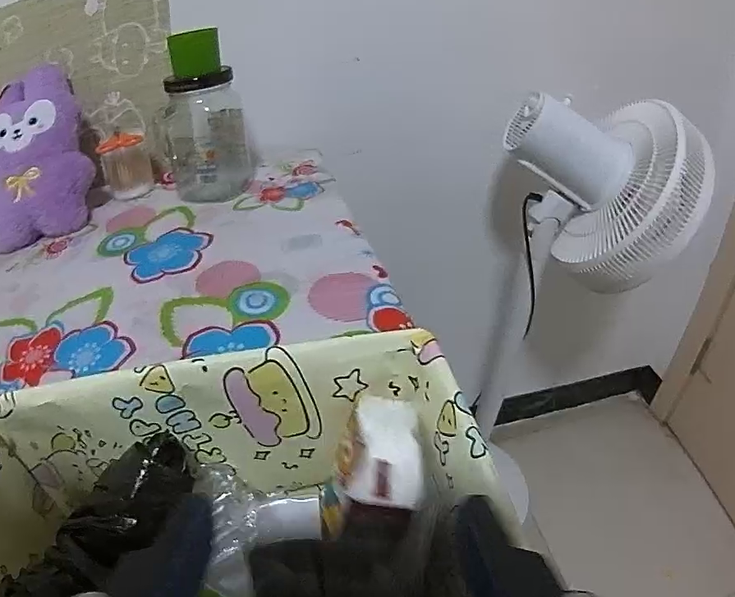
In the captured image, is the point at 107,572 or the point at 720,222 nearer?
the point at 107,572

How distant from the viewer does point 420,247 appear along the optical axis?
0.811m

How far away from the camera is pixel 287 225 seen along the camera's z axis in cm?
47.3

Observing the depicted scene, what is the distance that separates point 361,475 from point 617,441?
1.232 meters

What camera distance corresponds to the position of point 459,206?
0.787m

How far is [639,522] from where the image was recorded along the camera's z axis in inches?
38.14

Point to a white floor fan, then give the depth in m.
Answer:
(608, 193), 0.590 m

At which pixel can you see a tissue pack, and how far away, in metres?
(387, 452), 0.164 metres

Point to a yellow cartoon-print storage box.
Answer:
(206,406)

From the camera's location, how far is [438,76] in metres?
0.658

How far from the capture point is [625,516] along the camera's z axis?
3.235 ft

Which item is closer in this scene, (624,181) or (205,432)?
(205,432)

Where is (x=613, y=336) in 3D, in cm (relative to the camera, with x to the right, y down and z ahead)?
(57.9, 7.1, 109.3)

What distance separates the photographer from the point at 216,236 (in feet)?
1.514

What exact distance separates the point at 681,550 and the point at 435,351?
1139 millimetres

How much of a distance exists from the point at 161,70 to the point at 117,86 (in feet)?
0.197

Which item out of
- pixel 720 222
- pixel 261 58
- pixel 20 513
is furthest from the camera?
pixel 720 222

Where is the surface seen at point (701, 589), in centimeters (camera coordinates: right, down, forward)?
(77.4, 60.5, 81.2)

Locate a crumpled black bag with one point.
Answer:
(128, 497)

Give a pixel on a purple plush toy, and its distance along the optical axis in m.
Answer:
(34,160), 0.453 m

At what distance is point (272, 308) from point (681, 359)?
45.30 inches

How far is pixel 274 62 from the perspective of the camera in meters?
0.593
